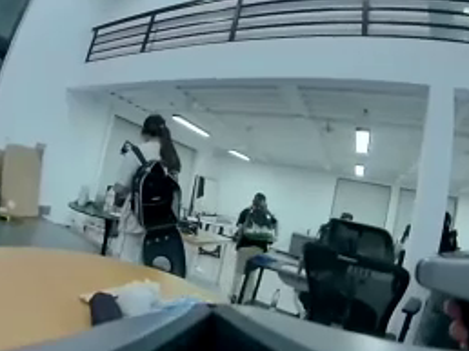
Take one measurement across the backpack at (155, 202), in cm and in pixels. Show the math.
Real size ≈ 43.9 cm
Endpoints: (155, 160), (155, 230)
Size in pixels = 230 - 160 = 70 px
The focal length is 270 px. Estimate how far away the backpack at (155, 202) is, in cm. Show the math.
Depth = focal length * real size / size in pixels = 270 * 43.9 / 70 = 169.3 cm
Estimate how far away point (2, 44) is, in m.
3.293
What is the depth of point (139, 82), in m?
3.491
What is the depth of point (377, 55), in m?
2.130
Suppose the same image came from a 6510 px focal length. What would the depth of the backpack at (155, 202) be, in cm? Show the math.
Depth = focal length * real size / size in pixels = 6510 * 43.9 / 70 = 4082.7 cm
